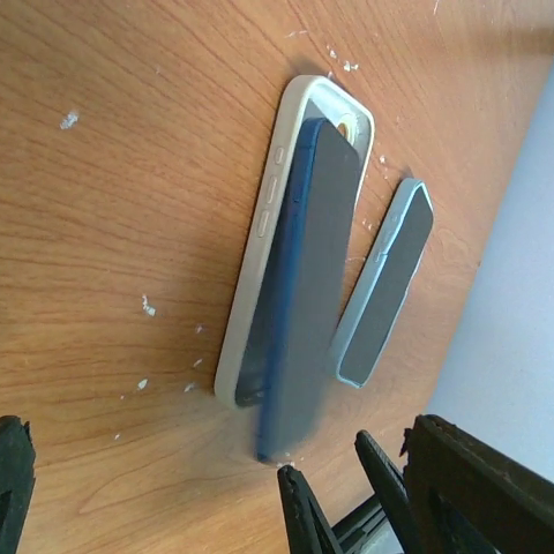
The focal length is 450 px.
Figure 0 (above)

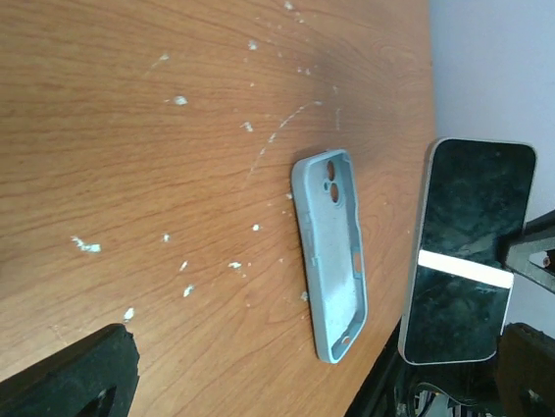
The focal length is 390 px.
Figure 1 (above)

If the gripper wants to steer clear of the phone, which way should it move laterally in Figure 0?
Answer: left
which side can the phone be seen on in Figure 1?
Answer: right
